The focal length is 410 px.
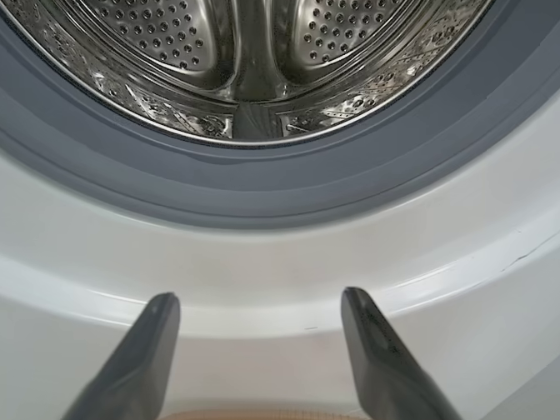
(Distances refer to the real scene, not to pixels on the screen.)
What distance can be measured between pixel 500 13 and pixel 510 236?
0.119 metres

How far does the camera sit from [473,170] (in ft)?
0.701

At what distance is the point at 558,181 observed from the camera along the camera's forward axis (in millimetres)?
219

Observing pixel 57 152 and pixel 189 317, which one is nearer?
pixel 57 152

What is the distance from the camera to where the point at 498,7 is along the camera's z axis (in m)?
0.201

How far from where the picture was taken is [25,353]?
25.2 cm

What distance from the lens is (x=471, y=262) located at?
246mm

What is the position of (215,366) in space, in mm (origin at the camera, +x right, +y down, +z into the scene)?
(-45, 109, 278)

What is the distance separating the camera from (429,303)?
253 millimetres

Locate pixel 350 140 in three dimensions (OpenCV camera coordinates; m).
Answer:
(0.040, -0.039, 0.236)

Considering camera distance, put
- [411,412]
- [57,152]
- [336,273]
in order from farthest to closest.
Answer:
[336,273] → [57,152] → [411,412]

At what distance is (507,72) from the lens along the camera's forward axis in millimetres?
185

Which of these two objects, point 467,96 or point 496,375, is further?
point 496,375

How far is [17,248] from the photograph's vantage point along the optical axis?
8.45 inches

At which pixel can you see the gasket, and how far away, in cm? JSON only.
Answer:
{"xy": [207, 181], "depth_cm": 21.7}

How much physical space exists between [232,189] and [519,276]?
0.581 feet

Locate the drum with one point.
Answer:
[241, 23]

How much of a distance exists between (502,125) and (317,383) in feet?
0.700

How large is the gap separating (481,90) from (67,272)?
23.7 cm
